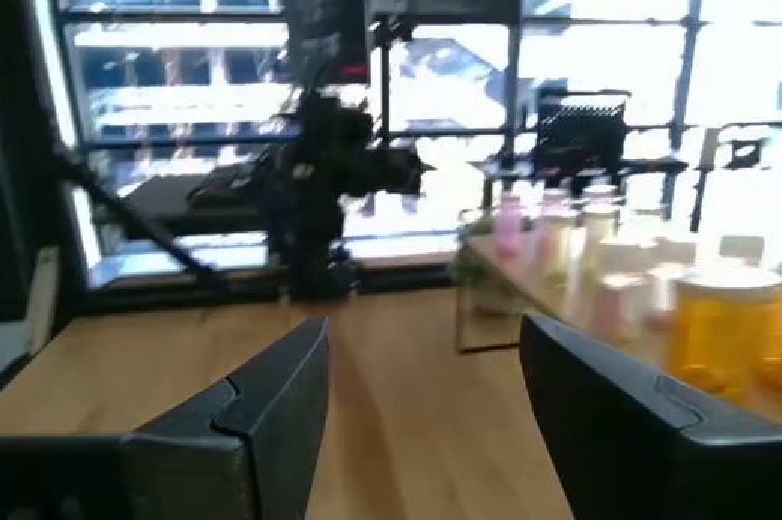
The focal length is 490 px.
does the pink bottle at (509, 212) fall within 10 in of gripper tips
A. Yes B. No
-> B.
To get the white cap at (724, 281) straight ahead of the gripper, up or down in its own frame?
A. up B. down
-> B.
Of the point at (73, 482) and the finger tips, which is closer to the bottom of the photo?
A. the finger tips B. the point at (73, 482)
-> B.
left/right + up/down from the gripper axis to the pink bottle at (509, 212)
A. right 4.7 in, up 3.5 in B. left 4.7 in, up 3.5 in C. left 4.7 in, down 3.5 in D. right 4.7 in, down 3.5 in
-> D.
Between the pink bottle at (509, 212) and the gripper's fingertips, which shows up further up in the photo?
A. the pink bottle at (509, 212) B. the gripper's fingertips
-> A.
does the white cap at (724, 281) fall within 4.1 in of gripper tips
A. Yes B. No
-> B.
